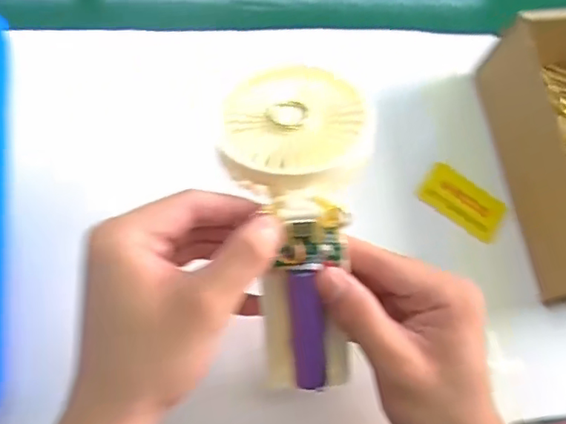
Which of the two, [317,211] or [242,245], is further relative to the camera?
[317,211]

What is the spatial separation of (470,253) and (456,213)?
0.031 m

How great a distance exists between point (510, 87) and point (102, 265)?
32.8cm

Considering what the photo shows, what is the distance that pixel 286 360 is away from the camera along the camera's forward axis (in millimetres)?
316

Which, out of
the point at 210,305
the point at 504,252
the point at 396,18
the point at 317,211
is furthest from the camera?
the point at 396,18

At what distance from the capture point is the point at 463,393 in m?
0.290

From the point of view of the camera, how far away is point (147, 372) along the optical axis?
0.253 meters

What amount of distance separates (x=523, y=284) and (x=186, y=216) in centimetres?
27.5

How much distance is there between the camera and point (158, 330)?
9.91 inches

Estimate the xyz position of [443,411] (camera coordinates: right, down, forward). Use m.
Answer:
(0.080, 0.099, 0.291)

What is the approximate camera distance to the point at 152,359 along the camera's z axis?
25.2cm

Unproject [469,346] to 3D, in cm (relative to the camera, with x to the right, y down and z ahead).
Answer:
(9.4, 6.8, 29.7)

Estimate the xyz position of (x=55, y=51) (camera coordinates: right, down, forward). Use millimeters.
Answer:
(-167, -118, 409)

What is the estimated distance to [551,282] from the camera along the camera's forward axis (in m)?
0.414

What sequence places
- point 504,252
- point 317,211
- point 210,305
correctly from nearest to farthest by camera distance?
point 210,305 < point 317,211 < point 504,252

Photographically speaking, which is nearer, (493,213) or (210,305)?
(210,305)

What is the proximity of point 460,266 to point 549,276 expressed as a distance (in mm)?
59

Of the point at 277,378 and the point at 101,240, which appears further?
the point at 277,378

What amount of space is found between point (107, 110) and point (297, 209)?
19.2cm

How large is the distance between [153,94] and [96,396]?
0.250m

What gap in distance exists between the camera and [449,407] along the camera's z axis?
0.953 feet

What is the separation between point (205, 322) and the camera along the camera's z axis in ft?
0.825

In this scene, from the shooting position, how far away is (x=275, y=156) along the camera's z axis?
1.114ft
